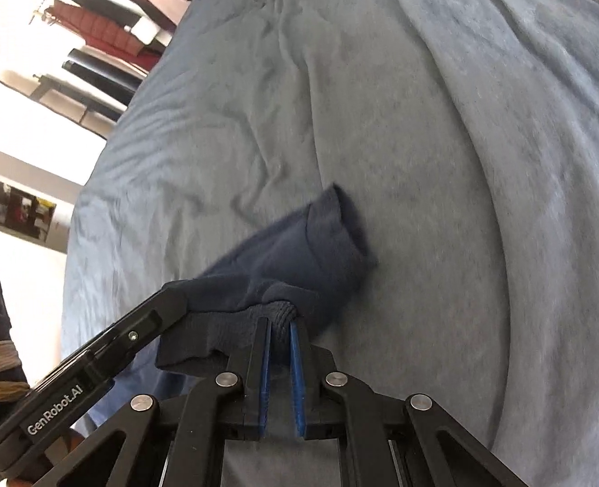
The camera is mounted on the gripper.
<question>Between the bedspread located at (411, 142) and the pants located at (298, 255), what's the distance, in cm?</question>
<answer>11 centimetres</answer>
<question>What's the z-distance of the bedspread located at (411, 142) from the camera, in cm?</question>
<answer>17 centimetres</answer>
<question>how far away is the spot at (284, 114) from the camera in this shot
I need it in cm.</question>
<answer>25 centimetres</answer>
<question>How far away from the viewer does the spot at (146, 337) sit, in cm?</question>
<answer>12 centimetres</answer>
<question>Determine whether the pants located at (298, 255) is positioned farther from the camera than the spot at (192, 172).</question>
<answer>no</answer>
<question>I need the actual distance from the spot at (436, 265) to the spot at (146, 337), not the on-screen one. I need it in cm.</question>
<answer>15 centimetres</answer>
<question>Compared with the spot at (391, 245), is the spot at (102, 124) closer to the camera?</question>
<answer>no</answer>
